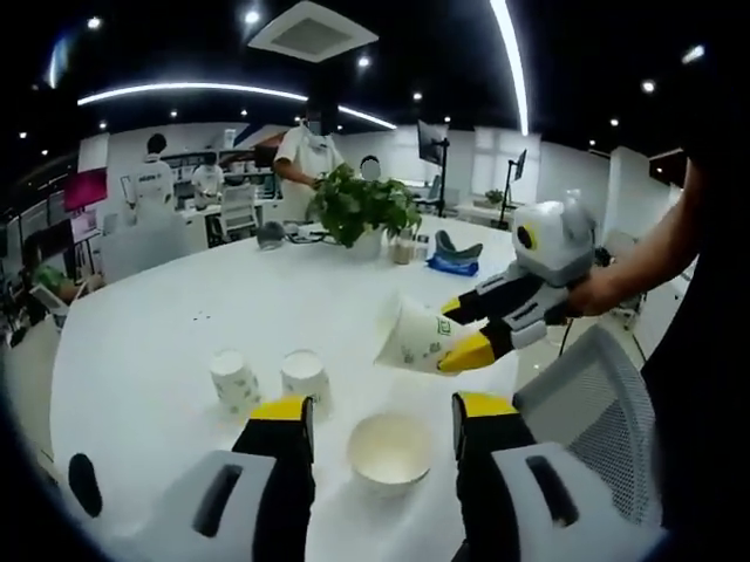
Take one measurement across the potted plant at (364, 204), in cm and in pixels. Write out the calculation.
Real size ≈ 29.5 cm
Endpoints: (329, 232), (396, 181)
Size in pixels = √((396 − 329)² + (232 − 181)²) = 84 px
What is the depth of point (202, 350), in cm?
36.9
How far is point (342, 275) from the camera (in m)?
0.742
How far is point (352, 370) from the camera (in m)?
0.382
